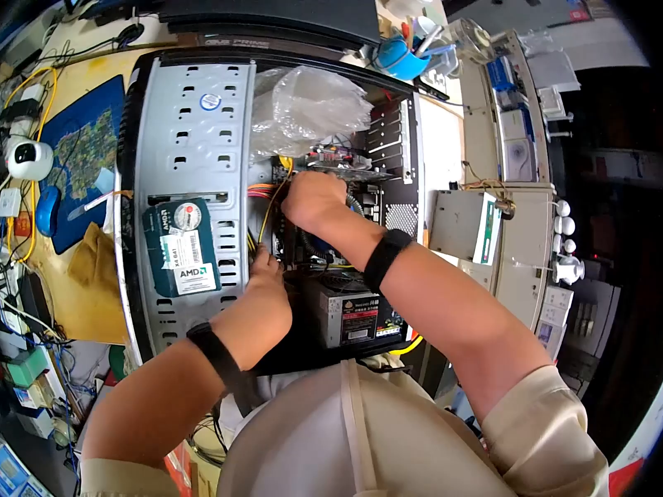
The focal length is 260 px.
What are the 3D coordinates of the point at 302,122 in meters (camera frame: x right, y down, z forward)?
(-0.034, -0.156, 0.286)

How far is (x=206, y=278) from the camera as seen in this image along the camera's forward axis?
257 mm

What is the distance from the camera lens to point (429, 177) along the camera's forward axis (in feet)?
1.875

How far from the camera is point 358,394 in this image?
199mm

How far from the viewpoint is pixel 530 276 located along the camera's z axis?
97.1 cm

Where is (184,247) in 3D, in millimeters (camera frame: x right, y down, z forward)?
(-159, -2, 244)

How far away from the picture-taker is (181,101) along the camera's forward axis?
8.49 inches

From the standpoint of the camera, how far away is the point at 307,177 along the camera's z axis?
1.011 ft

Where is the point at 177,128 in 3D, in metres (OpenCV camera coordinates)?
(-0.167, -0.136, 0.221)

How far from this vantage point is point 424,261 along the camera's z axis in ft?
0.750

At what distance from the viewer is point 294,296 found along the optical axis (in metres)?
0.382

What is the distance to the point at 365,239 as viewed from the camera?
0.240 metres
